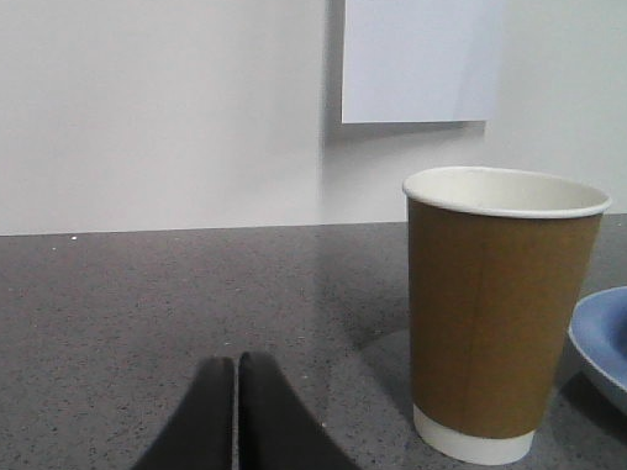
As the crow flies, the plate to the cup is 18.4 cm.
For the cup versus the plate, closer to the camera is the cup.
